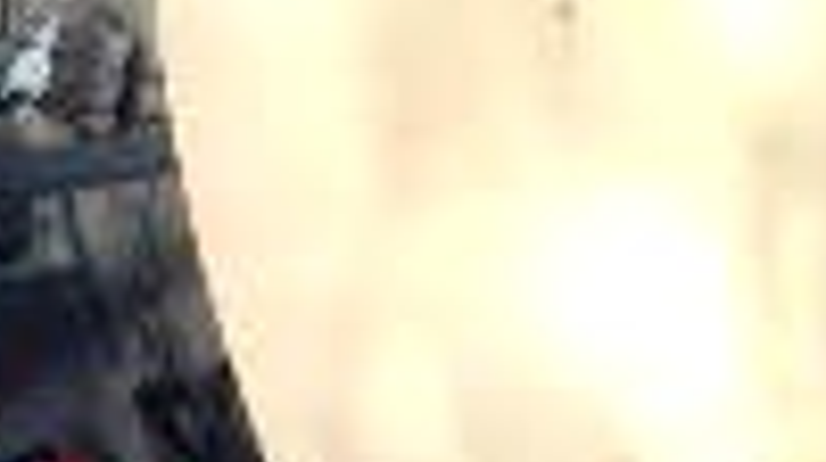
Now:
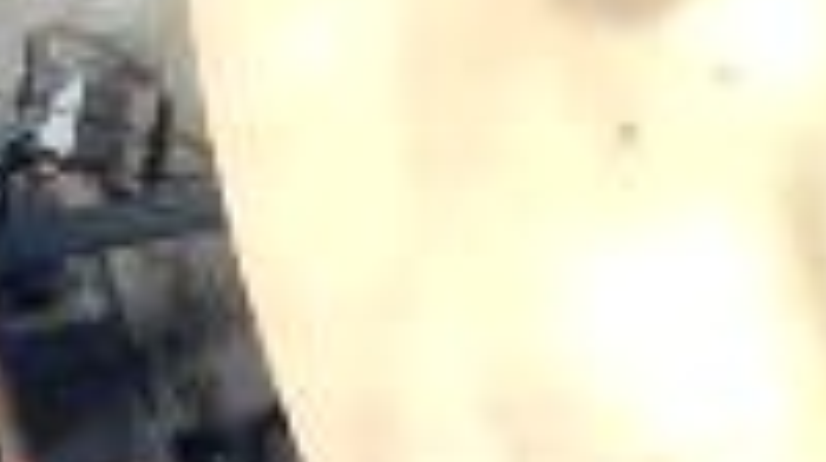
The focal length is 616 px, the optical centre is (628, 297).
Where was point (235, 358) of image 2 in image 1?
[193, 307]
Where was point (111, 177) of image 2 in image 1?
[81, 119]
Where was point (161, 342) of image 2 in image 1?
[126, 293]
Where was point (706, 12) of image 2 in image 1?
out of view
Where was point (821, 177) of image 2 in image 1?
[782, 90]
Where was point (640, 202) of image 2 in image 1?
[599, 111]
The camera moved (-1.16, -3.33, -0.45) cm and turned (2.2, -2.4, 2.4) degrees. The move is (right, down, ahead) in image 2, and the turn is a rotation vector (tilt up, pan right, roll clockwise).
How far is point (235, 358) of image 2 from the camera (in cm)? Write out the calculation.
Match in image 1: (193, 307)
Lens distortion: too large to triangulate
Depth ≈ 146.5 cm
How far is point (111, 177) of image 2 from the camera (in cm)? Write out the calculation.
Match in image 1: (81, 119)
Lens distortion: too large to triangulate
Depth ≈ 138.2 cm
